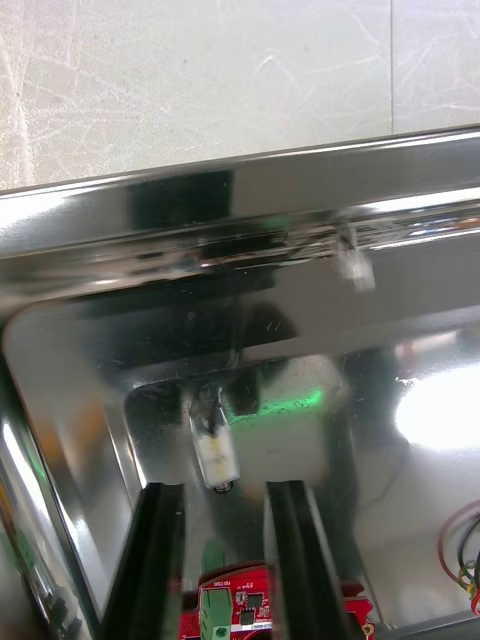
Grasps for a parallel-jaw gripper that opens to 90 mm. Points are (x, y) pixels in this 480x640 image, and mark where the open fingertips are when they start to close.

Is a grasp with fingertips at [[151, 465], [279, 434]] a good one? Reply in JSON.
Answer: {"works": true}

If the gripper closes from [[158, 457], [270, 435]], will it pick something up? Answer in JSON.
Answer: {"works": true}

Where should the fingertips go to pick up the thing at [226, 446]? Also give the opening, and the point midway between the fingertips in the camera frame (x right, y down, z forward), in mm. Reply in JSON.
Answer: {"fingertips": [[165, 457], [265, 442]], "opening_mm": 33, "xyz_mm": [-5, 45, 126]}

